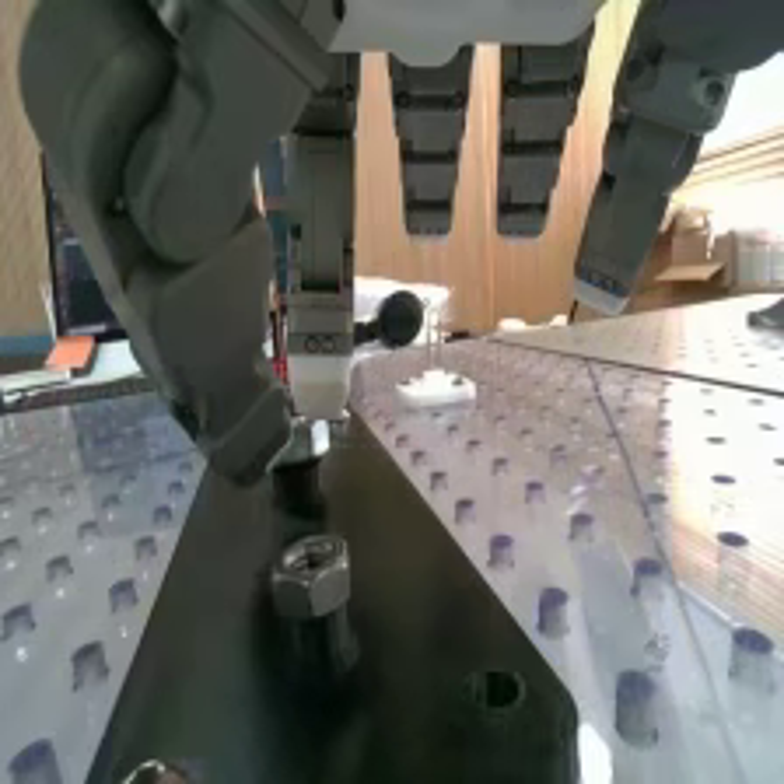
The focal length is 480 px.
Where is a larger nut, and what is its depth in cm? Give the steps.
Location: (313, 579)
Edge pixels: (311, 537), (311, 617)
Apparent span = 617 - 537 = 80 px
Real span ≈ 1.3 cm
Depth = focal length × real span / apparent span = 480 × 1.3 / 80 = 7.8 cm
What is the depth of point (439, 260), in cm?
279.7
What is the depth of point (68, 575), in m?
0.141
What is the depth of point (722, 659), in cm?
8.4
